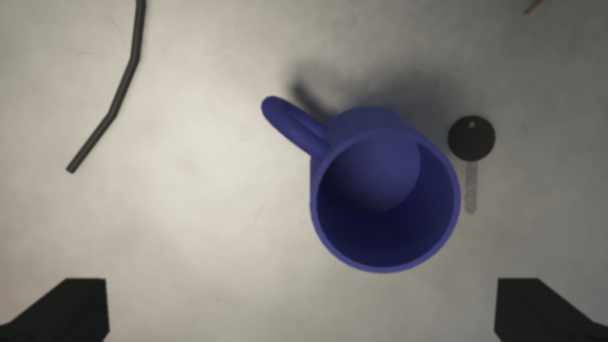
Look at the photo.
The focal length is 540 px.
Relative to the TCP, is the mug at pixel [372, 185] off to the right? yes
Okay so which is closer to the fingers, the point at [491, 110] or the point at [338, 181]? point at [338, 181]
Along the line the hand is pointing, how far ahead of the fingertips does the mug at pixel [372, 185] lie? Use cm. 18.3
The key at pixel [471, 150]: still ahead of the fingertips after they advance 27 centimeters in the direction they face? no
How much does the wrist need to advance for the fingertips to be even with the point at [78, 157]? Use cm. 18.4
Work out how far left or right the key at pixel [471, 150] is from the claw. Use cm. Count right as positive. 9.8
Compute the lateral displacement of the point at [78, 157] from the center of the fingertips. Use cm. Count right as positive. -13.0
In the end effector frame, what up/down move lines me up with the key at pixel [471, 150]? Use cm. Positive means down. -0.7
